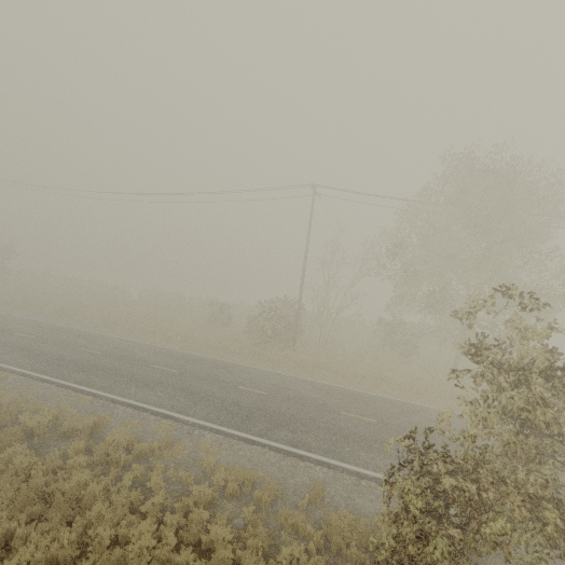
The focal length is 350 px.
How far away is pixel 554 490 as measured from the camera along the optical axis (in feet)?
19.8

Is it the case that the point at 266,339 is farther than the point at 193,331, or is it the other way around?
the point at 193,331

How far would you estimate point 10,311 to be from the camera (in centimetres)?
2895

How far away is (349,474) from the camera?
34.4 feet

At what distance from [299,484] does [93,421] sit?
7.70m

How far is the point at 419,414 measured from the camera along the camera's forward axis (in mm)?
15165

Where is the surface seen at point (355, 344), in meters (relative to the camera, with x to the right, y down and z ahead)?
(6.11, 5.23, 28.14)

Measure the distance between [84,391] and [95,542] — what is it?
8.69 meters

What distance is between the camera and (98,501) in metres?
8.16

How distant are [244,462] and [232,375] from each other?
7221 mm

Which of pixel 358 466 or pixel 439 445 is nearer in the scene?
pixel 358 466

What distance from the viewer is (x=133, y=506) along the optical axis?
28.9ft

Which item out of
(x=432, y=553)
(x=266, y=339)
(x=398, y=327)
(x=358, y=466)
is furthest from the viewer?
(x=398, y=327)

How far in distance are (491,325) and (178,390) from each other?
16478 millimetres

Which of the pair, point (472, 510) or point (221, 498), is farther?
point (221, 498)

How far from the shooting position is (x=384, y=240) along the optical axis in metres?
23.5

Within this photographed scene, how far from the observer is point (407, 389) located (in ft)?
61.3

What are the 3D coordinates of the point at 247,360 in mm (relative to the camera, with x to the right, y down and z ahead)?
(-2119, 4983, 21767)

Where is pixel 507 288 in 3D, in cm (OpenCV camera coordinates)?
(446, 14, 654)

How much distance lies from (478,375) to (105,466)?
10303 millimetres

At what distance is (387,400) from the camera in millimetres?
16630

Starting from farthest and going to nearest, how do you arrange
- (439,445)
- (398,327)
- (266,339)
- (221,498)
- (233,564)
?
(398,327) > (266,339) > (439,445) > (221,498) > (233,564)
